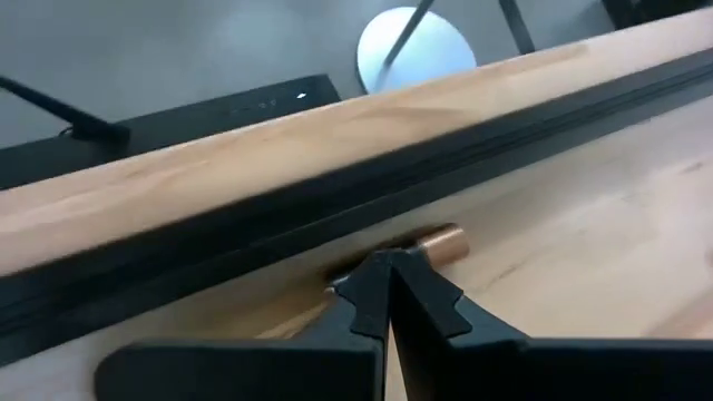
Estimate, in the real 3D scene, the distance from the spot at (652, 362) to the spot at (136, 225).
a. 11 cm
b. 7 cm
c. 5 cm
a
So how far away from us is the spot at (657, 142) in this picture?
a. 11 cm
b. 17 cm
b
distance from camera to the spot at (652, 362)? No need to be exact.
4 cm
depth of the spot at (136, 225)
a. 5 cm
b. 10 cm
b
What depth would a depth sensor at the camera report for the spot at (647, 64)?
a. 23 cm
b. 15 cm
b
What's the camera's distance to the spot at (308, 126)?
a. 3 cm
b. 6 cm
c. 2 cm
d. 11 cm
d
